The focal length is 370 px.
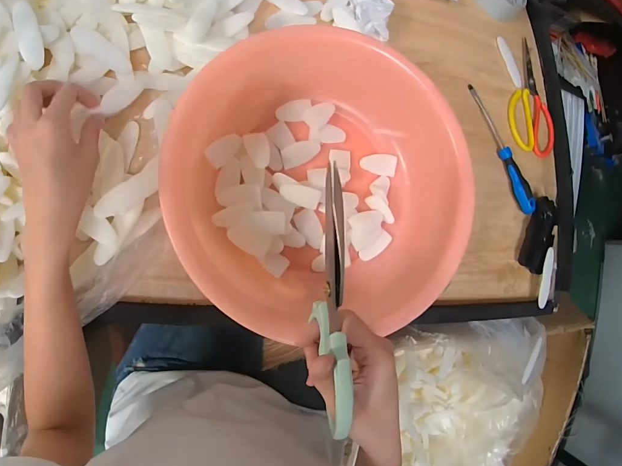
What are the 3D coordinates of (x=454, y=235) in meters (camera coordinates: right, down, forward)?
(0.150, 0.001, 0.367)

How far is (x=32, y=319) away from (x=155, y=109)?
25.3 centimetres

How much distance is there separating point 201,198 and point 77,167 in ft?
0.456

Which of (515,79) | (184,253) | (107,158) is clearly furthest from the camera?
(515,79)

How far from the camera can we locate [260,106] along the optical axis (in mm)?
398

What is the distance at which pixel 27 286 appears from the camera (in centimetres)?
23.5

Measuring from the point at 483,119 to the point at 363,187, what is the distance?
0.722 ft

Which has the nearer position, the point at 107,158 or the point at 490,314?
the point at 107,158

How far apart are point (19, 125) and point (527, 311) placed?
2.145ft

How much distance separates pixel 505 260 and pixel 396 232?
0.193 m

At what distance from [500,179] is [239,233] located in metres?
0.373

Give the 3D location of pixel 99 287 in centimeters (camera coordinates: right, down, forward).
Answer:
(-20.7, 5.3, 32.2)

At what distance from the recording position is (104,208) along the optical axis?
32.6 centimetres

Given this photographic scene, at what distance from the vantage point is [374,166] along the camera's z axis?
43.4 centimetres

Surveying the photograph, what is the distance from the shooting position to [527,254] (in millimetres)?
476

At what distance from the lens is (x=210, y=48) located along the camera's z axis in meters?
0.351

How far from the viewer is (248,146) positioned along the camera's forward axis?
38.6 centimetres

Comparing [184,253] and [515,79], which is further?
[515,79]

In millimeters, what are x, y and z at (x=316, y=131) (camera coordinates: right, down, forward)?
(8, -114, 413)

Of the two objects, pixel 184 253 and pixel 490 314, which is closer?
pixel 184 253

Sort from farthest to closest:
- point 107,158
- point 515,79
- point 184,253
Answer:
point 515,79 → point 107,158 → point 184,253

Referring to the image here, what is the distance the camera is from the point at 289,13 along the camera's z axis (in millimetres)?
415

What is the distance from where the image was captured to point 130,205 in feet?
1.116
